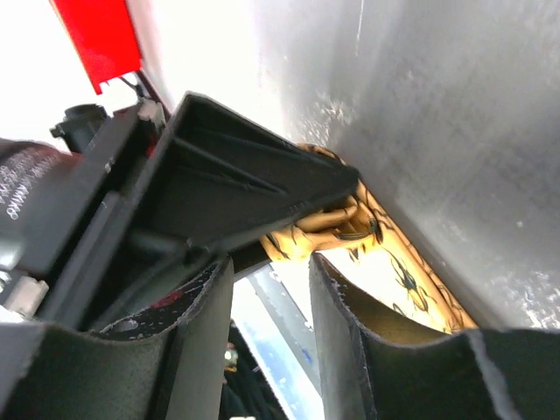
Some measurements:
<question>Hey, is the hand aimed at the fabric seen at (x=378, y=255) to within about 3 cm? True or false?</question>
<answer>False.</answer>
